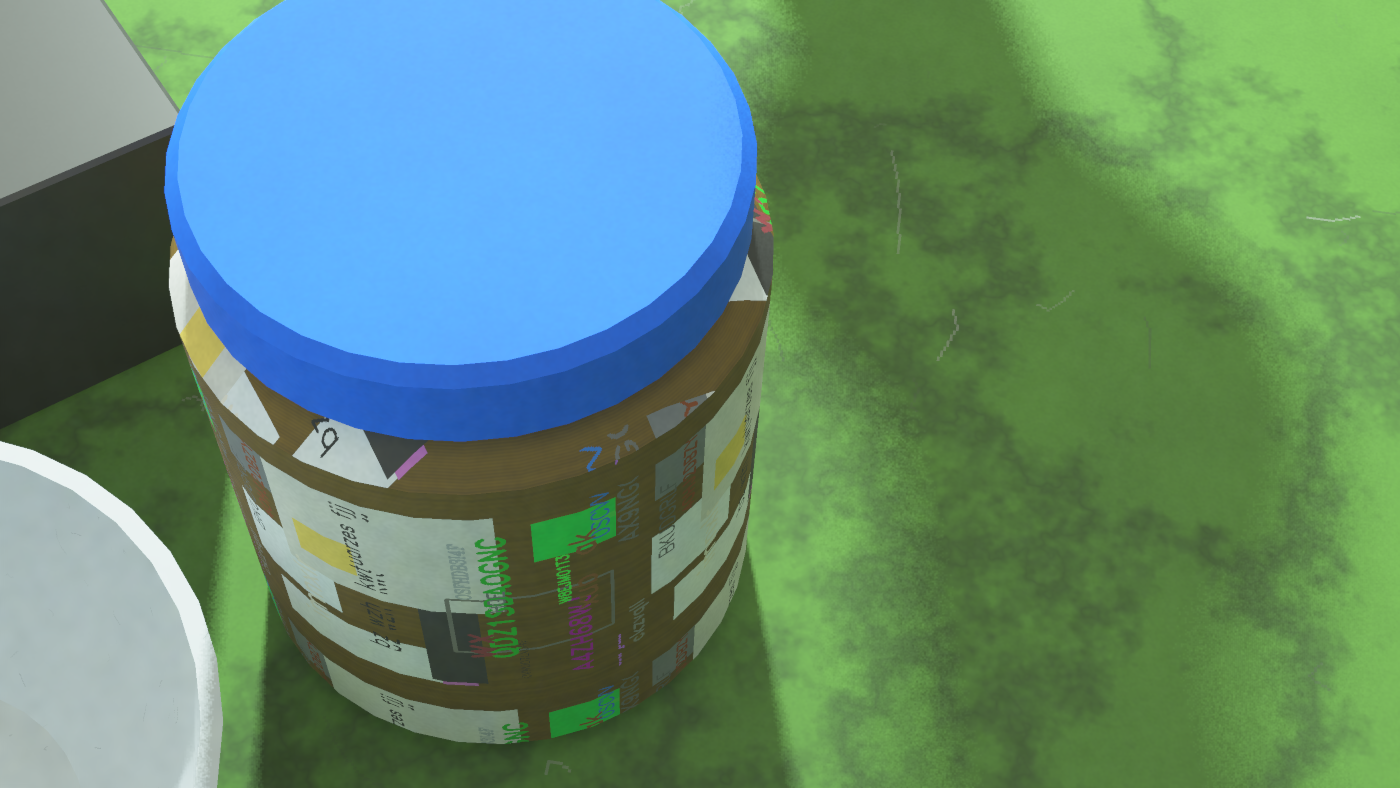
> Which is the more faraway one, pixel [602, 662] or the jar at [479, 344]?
pixel [602, 662]
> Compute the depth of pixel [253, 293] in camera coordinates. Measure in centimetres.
21.1 cm
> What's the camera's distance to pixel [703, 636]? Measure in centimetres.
28.7 cm
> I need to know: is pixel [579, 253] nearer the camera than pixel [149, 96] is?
yes
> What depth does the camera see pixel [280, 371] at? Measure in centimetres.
21.3 cm
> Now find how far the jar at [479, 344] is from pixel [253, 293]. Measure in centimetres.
2.8 cm
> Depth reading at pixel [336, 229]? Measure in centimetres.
21.7 cm
